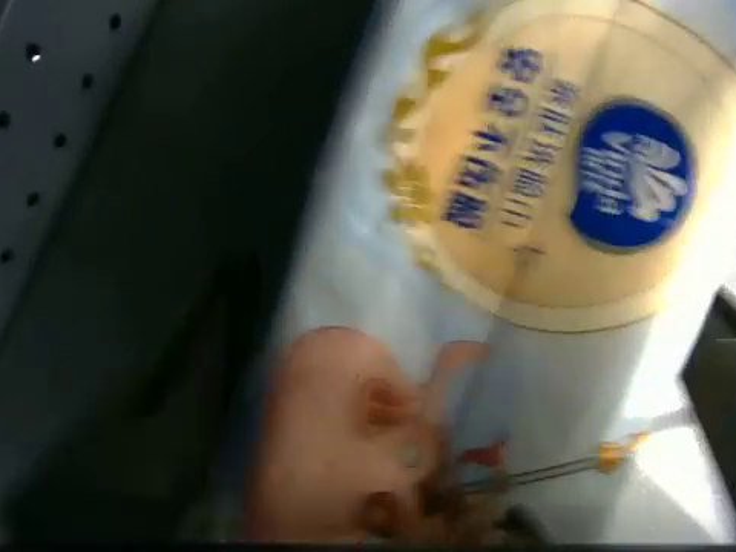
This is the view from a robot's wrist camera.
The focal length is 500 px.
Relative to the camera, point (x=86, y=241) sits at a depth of 21.7 centimetres.
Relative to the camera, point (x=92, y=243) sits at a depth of 21.7 centimetres.
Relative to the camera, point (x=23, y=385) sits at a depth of 22.4 centimetres.
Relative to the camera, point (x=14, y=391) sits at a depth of 22.4 centimetres.
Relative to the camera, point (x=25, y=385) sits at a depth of 22.4 centimetres.
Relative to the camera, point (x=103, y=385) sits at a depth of 22.4 centimetres.
